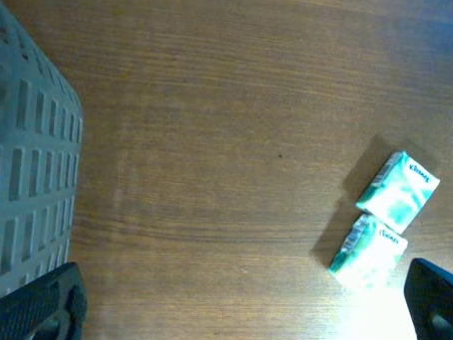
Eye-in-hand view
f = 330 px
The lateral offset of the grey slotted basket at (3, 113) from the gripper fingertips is 111 mm to the left.
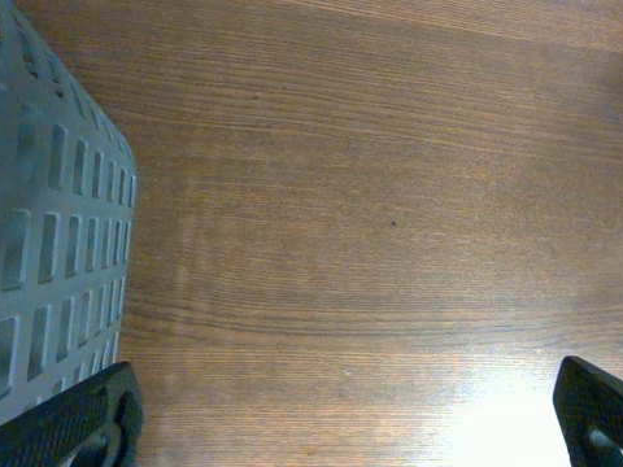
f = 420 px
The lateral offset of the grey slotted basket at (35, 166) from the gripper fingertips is 112 mm to the left.
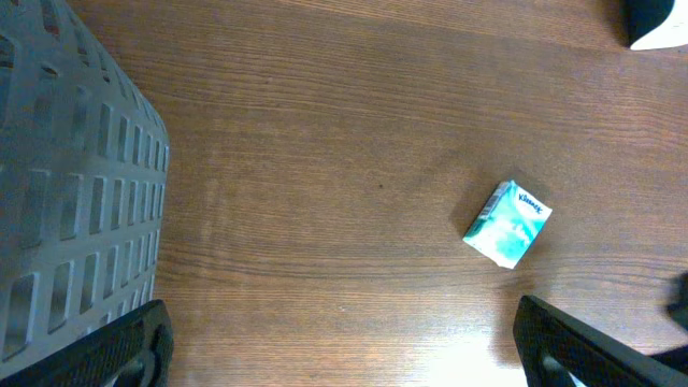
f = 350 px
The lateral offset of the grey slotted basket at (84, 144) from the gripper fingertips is 112 mm to the left.
